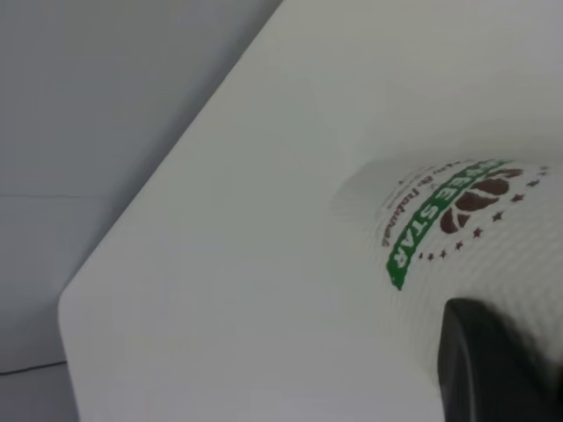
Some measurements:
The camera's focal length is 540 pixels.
Q: Guess how far the surface at (292, 105) is from the lens.
A) 18.5 cm
B) 52.8 cm
C) 31.2 cm
A: C
Q: Is the surface at (500, 97) more in the foreground than the surface at (293, 143)?
A) Yes
B) No
A: A
Q: Find out if the surface at (334, 375) is farther than 20 cm from the camera
A) No
B) Yes
A: B
Q: Can you tell how far the surface at (327, 109) is from the camera?
A) 7.6 cm
B) 29.2 cm
C) 3.9 cm
D) 14.9 cm
A: B
Q: What's the depth to the surface at (318, 338)?
A) 29.3 cm
B) 109.6 cm
C) 15.2 cm
D) 56.7 cm
A: A
Q: Depth reading at the surface at (363, 385)?
A) 42.9 cm
B) 107.0 cm
C) 67.7 cm
D) 27.1 cm
A: D
Q: In the actual world, the surface at (334, 375) is how far from the surface at (318, 338)?
A: 2.1 cm
Q: Please determine how far apart the surface at (500, 97) and the surface at (363, 385) are.
A) 8.9 cm
B) 15.1 cm
C) 5.2 cm
A: B
